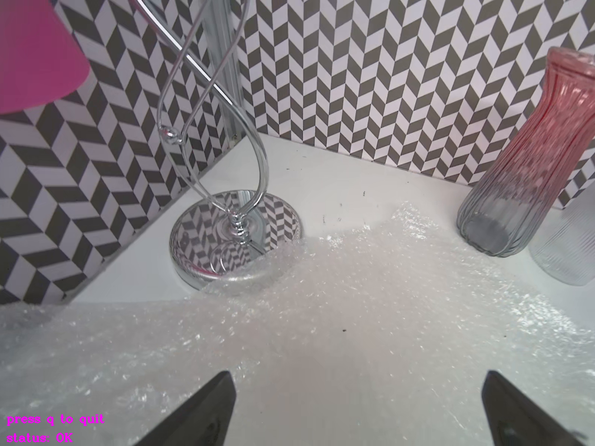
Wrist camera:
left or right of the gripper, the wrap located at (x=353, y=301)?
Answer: Right.
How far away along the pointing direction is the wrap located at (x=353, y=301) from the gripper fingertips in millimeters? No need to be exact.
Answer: 148 mm.
